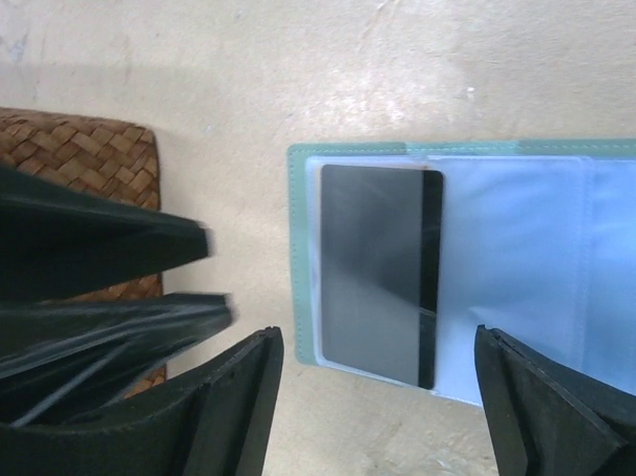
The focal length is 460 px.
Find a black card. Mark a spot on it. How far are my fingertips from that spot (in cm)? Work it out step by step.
Where the fingertips would meet: pixel (377, 351), depth ≈ 14.6 cm
Black card: pixel (381, 201), depth ≈ 17.7 cm
Forward = object depth − fingertip depth = 17.7 − 14.6 = 3.1 cm
Right of the fingertips ≈ 0.1 cm
Down from the fingertips ≈ -5.0 cm
Straight-line distance = √(forward² + right² + down²) = √(3.1² + 0.1² + (-5.0)²) = 5.9 cm
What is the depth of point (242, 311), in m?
0.244
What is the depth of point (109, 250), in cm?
14.4
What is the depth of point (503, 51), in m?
0.161
